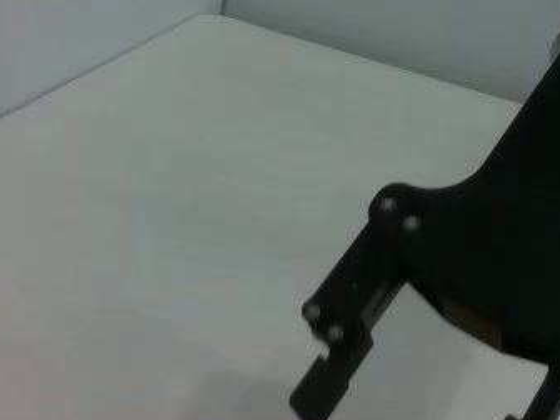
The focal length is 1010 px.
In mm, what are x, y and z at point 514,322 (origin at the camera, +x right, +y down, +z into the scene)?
(71, 34, 313)

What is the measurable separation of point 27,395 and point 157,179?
222mm

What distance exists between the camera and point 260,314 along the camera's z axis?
0.53 metres

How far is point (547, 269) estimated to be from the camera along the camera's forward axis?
0.32 m

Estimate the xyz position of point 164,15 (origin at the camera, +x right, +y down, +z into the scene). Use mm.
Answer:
(-99, -166, 855)

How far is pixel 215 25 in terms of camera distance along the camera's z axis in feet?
3.04

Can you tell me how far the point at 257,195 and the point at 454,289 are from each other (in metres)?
0.34

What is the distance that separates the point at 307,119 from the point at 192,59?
0.13 meters

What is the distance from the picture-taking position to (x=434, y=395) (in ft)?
1.66

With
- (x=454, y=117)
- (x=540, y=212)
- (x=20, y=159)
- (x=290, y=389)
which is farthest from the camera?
(x=454, y=117)

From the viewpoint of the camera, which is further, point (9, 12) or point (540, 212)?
point (9, 12)

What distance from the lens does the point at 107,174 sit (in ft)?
2.08

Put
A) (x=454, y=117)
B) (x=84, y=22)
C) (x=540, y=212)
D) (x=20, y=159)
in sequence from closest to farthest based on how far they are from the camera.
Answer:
(x=540, y=212), (x=20, y=159), (x=84, y=22), (x=454, y=117)

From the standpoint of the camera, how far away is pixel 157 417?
17.71 inches

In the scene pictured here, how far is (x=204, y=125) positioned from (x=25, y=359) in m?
0.30

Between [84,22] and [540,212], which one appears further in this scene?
[84,22]

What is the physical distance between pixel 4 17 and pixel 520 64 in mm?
475

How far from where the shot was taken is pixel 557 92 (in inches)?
14.05

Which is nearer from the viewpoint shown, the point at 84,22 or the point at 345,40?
the point at 84,22

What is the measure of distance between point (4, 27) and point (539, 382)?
0.38 metres

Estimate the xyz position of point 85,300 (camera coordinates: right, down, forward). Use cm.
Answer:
(-9.8, 4.6, 51.3)

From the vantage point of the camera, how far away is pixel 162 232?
585 mm

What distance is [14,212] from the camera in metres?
0.57
